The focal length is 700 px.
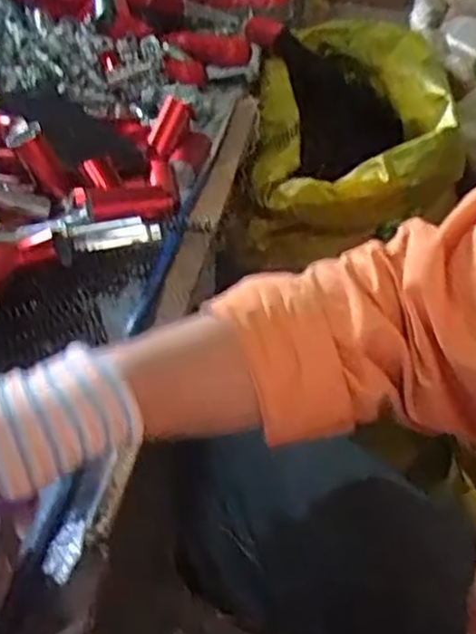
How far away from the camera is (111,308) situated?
514 millimetres

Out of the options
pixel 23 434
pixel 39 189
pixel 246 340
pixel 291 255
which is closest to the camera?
pixel 23 434

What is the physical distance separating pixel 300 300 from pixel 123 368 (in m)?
0.10

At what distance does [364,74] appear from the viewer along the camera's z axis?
1027mm

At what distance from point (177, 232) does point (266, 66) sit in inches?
16.80

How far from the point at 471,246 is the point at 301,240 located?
417mm

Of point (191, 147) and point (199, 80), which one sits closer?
point (191, 147)

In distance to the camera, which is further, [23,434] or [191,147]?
[191,147]

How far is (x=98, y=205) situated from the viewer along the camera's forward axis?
54.2 centimetres

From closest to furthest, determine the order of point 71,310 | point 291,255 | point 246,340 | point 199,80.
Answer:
point 246,340
point 71,310
point 291,255
point 199,80

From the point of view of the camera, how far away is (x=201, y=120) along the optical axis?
74.7cm

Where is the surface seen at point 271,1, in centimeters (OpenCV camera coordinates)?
(5.0, -47.3, 104.5)

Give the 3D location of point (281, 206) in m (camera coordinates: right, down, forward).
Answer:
(0.044, -0.112, 0.716)

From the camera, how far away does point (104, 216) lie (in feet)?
1.79

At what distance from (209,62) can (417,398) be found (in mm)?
632

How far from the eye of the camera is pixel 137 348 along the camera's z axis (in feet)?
1.11

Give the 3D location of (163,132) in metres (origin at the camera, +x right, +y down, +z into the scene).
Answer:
(-0.071, -0.177, 0.667)

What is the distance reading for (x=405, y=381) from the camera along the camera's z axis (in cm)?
36.6

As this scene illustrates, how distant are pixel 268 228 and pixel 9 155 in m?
0.28

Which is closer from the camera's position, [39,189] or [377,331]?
[377,331]

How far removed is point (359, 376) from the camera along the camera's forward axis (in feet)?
1.19

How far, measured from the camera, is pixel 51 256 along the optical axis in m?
0.51
